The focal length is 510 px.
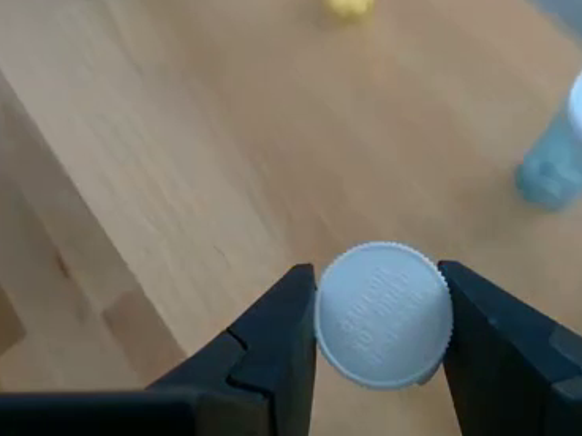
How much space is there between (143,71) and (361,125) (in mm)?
97

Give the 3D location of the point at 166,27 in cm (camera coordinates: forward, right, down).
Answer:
(23.1, -5.5, -8.6)

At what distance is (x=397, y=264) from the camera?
93 mm

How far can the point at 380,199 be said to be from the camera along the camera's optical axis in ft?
0.647

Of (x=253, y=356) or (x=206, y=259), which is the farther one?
(x=206, y=259)

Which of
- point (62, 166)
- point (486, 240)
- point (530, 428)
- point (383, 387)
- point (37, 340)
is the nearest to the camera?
point (530, 428)

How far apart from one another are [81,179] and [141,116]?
0.115 ft

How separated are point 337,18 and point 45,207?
0.864 feet

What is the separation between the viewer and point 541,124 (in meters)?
0.194

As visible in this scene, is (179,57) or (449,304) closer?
(449,304)

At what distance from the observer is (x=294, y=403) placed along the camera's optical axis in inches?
3.05

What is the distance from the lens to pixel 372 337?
3.57 inches

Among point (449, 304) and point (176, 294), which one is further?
point (176, 294)

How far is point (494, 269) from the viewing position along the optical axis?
182 mm

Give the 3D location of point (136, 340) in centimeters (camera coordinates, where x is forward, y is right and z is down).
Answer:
(34.4, -9.9, 7.9)

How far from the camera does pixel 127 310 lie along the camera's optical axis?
35.1 centimetres

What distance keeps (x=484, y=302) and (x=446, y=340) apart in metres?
0.011

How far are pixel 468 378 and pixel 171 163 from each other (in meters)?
0.156

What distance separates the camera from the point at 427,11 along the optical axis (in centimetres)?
21.6

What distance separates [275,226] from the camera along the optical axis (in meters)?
0.196

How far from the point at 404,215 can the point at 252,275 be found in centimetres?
6.2

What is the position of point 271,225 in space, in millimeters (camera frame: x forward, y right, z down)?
(197, -7, 3)

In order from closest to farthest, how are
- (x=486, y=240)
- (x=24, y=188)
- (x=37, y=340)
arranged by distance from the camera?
(x=486, y=240) < (x=37, y=340) < (x=24, y=188)
